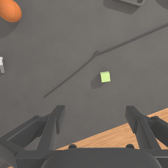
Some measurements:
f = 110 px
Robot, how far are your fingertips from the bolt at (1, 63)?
40.3 cm
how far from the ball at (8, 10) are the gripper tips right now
35.1 cm
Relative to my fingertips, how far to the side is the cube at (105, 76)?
right 4.1 cm
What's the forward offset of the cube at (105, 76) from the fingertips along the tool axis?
23.2 cm
